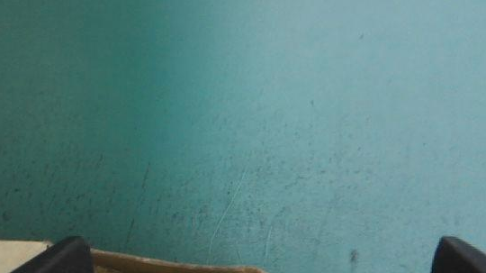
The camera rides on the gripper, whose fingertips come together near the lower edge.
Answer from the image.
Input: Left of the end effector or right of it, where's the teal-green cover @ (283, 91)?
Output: right
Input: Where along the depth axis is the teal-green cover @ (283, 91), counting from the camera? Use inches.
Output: about 17.0 in
